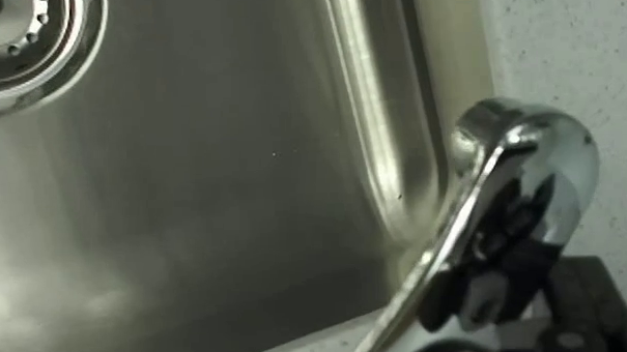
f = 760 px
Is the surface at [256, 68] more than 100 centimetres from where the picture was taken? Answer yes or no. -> no
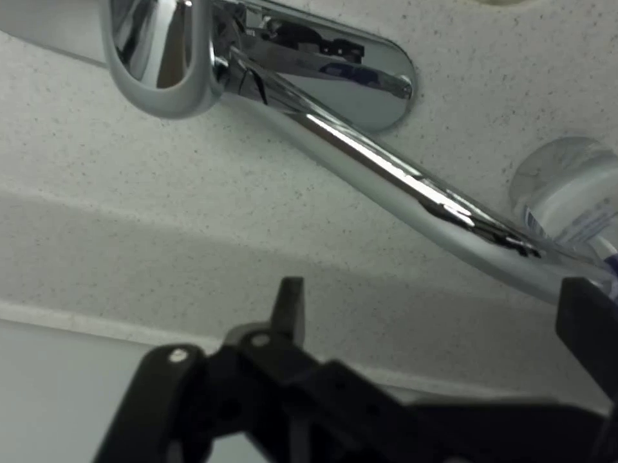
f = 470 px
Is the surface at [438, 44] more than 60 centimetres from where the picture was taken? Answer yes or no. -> no
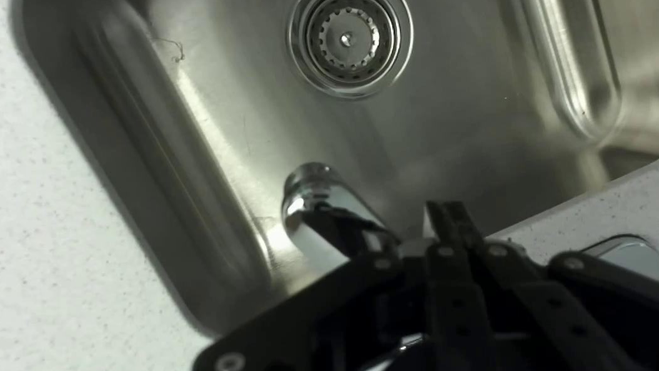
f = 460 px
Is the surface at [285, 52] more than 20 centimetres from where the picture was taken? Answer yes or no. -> yes
